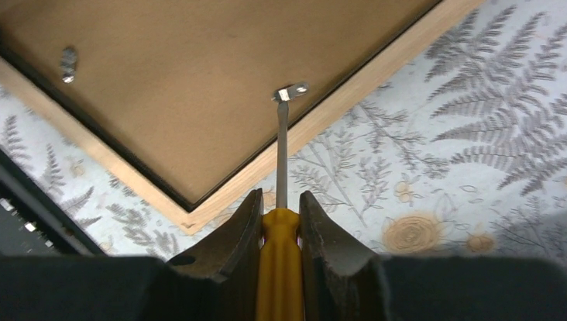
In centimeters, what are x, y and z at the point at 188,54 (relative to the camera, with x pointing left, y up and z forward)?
(5.7, 6.4, 20.1)

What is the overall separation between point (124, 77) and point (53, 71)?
0.149 feet

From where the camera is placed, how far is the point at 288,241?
0.115m

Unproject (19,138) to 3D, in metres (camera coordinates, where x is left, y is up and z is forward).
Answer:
(0.193, 0.016, 0.242)

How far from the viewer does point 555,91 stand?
0.212 metres

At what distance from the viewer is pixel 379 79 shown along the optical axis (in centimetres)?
19.5

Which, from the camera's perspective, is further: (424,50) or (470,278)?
(424,50)

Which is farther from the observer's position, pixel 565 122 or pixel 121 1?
pixel 565 122

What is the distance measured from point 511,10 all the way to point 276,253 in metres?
0.198

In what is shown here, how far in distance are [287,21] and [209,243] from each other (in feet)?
0.482

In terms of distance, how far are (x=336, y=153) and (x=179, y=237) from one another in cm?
14.7

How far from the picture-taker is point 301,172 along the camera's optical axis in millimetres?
245

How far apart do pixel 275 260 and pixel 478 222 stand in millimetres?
215

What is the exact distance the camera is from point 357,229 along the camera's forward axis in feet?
0.874

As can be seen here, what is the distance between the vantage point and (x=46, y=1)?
19.0 centimetres

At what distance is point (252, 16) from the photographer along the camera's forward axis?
0.624 ft

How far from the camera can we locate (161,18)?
0.629 ft

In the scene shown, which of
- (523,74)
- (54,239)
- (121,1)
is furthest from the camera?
(54,239)

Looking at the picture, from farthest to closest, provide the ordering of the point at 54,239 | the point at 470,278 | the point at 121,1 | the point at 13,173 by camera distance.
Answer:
the point at 54,239
the point at 13,173
the point at 121,1
the point at 470,278

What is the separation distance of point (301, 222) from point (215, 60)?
0.131 metres

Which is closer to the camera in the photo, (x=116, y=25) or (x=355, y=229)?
(x=116, y=25)

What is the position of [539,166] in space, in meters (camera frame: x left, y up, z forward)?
(-0.182, -0.004, 0.236)

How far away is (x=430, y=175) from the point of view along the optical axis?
0.243 m
